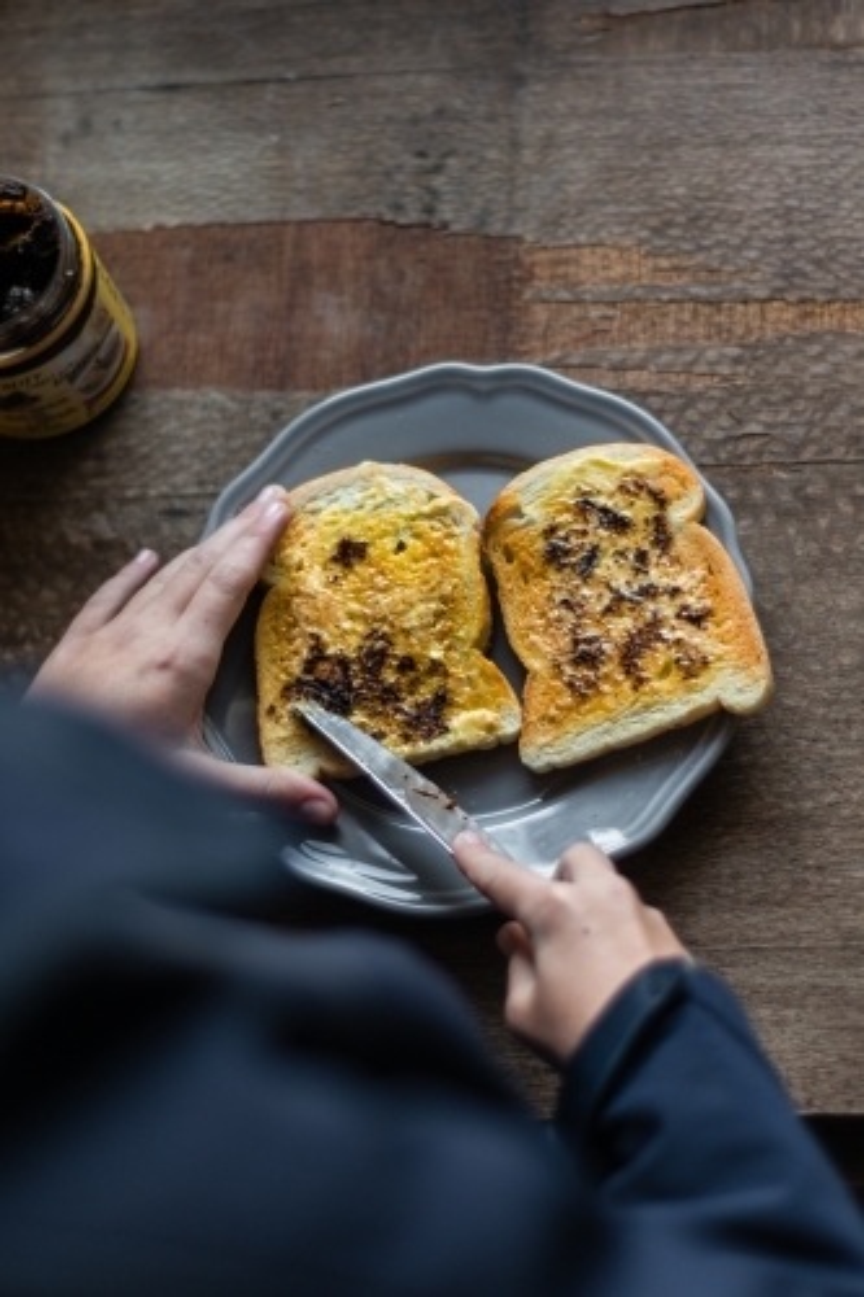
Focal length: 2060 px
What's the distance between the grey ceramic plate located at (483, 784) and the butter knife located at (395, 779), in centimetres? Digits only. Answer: 5.1
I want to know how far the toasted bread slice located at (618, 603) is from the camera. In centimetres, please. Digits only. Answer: 99.0
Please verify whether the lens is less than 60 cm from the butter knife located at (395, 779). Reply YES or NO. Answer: NO
